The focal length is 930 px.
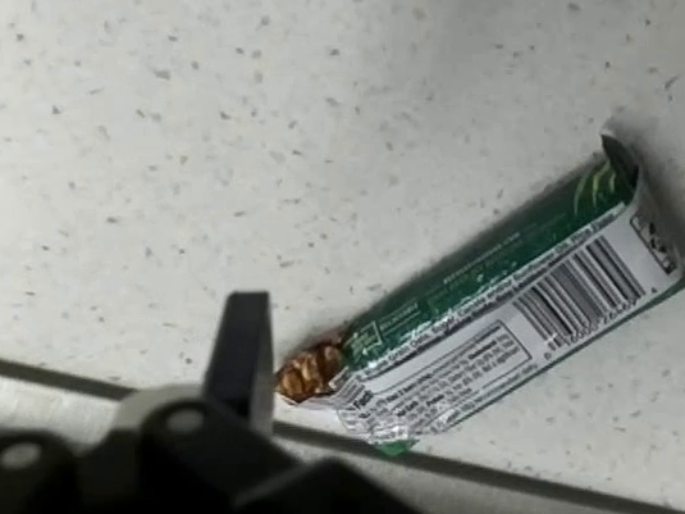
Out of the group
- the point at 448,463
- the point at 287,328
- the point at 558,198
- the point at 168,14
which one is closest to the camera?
the point at 168,14

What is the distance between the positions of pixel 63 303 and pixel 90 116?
62 mm

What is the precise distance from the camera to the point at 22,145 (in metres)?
0.257

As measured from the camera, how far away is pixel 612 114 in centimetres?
26.2

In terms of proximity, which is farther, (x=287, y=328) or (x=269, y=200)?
(x=287, y=328)

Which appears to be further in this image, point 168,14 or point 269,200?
point 269,200

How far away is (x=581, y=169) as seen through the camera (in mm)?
271

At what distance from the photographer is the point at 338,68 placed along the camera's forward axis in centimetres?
25.1

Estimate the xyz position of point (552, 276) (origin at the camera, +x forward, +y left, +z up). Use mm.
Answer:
(262, -59, -5)

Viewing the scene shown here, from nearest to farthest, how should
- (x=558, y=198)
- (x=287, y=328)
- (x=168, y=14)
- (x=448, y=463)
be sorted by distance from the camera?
(x=168, y=14)
(x=558, y=198)
(x=287, y=328)
(x=448, y=463)

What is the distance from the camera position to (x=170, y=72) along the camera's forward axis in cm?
24.9

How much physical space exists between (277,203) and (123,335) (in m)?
0.066

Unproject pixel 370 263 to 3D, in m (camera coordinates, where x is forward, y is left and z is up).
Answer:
(0.283, -0.008, -0.002)

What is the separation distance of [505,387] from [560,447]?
0.058 meters

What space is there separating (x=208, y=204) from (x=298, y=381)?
61 mm

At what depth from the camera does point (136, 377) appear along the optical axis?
30.0cm

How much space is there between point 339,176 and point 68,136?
0.076 metres

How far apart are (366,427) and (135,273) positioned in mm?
87

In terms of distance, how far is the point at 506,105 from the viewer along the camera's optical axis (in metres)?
0.259

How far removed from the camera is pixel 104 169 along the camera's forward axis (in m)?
0.262

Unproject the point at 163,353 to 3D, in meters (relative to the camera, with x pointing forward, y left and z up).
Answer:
(0.296, 0.056, -0.030)

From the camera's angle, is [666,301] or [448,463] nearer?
[666,301]

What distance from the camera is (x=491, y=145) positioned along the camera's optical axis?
0.265 m
